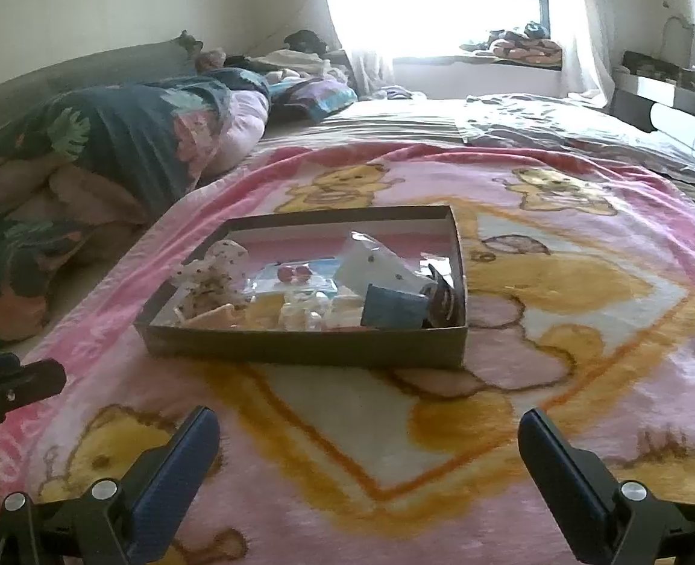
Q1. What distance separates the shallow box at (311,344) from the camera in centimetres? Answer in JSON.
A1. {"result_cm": 27.4}

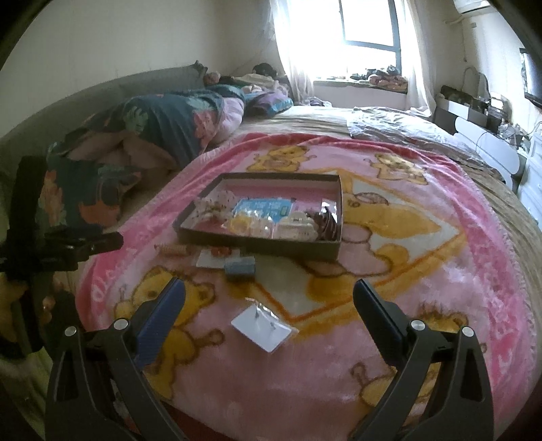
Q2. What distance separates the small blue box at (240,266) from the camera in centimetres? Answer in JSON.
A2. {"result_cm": 28.2}

